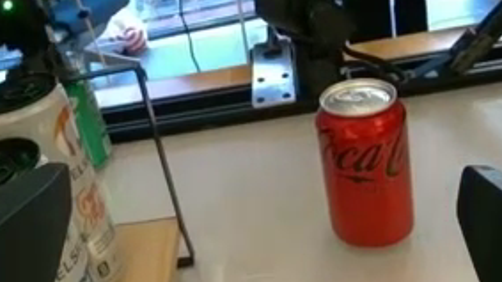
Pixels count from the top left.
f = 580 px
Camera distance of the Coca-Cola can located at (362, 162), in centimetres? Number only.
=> 40.8
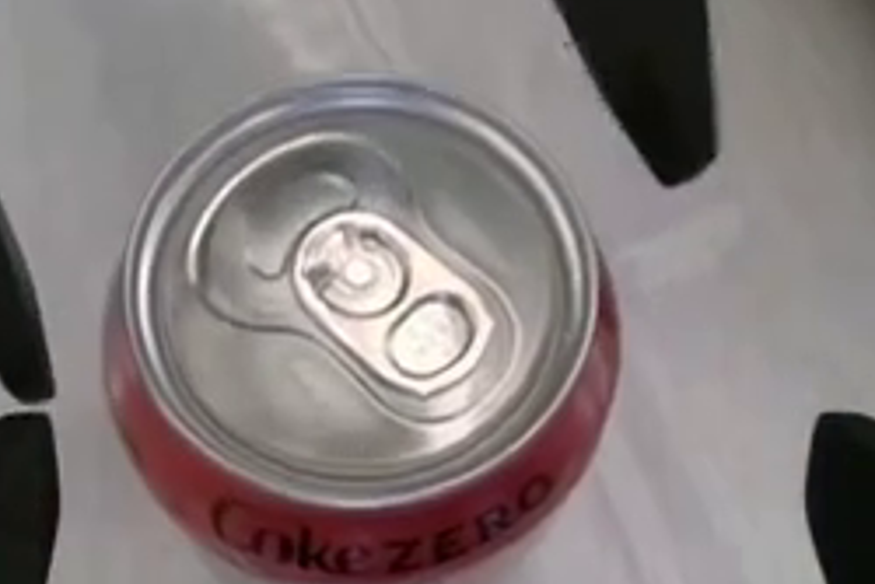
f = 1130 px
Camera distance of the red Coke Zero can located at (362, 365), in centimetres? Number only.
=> 12.4
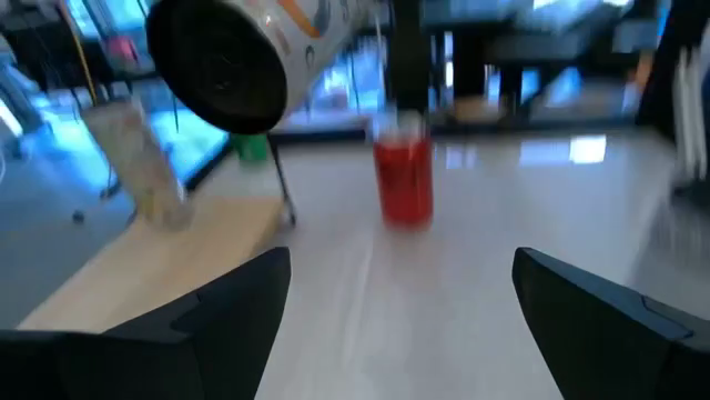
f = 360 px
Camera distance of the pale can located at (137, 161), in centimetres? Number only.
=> 37.7
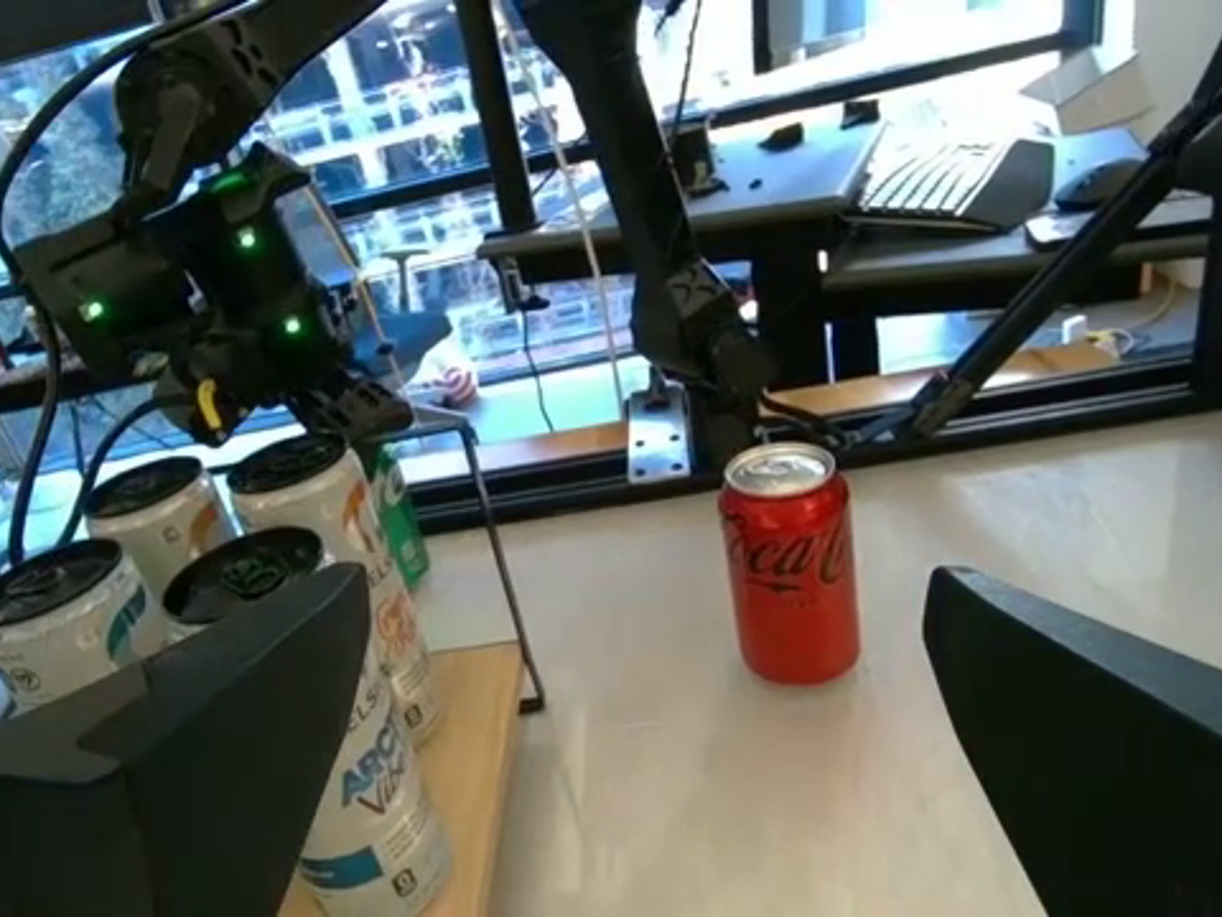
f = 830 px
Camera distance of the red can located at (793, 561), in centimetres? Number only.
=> 40.5
